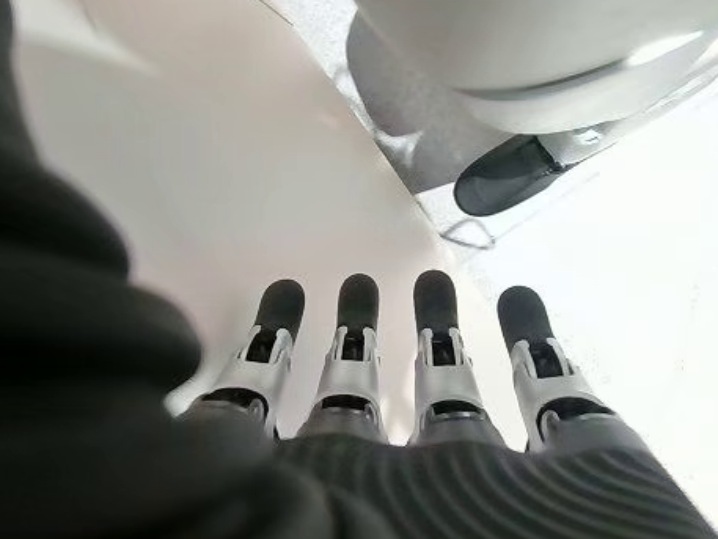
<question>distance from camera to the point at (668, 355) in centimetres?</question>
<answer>50.1 centimeters.</answer>
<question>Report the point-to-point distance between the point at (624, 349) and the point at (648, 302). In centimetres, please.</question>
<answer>5.7 centimeters.</answer>
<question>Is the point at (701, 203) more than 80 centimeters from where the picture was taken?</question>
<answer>No.</answer>
